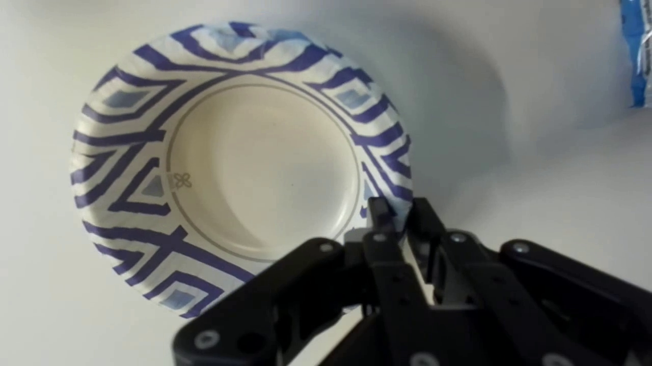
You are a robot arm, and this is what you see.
(1) As seen in the photo, which lies farther from the camera: the shallow whitish bowl at 265,157 or the spot at 432,219?
Solution: the shallow whitish bowl at 265,157
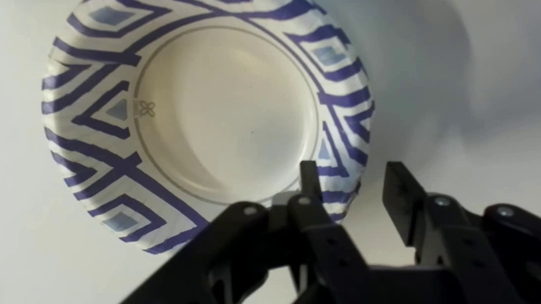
(2) As seen in the photo, which lies farther from the camera: the spot at 11,201 or the spot at 61,39?
Solution: the spot at 11,201
